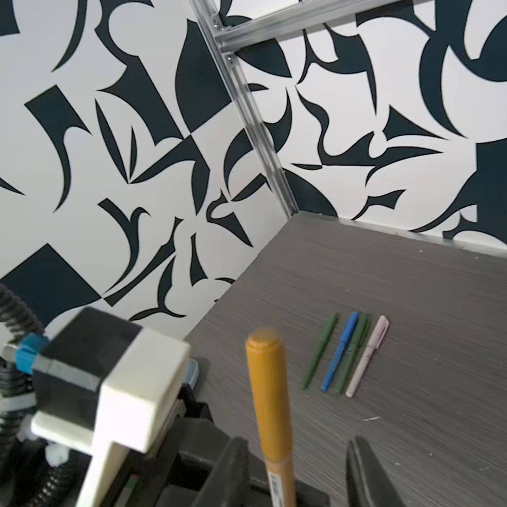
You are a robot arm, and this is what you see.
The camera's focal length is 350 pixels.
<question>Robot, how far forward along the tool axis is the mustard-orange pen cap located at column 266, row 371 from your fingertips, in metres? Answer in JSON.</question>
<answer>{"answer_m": 0.022}</answer>
